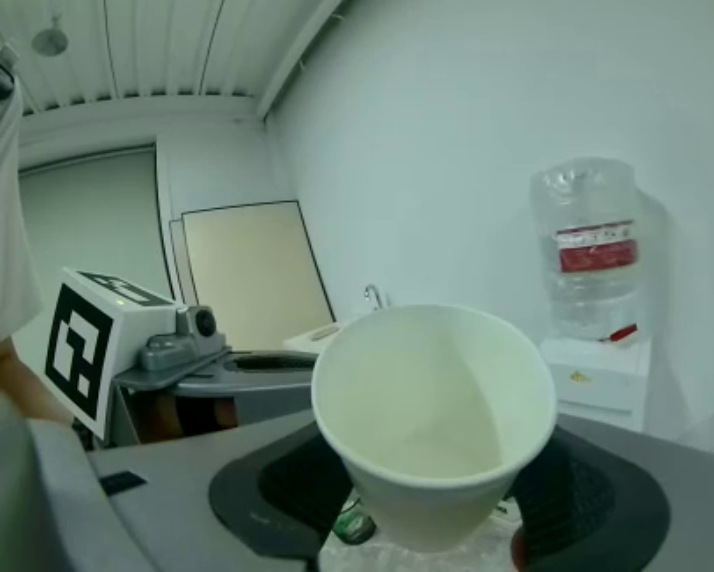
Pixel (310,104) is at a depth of 69.3 inches.
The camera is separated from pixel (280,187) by 92.7 inches.
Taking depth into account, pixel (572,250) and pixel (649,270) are 12.5 inches apart.
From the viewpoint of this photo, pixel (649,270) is 17.2 inches away.
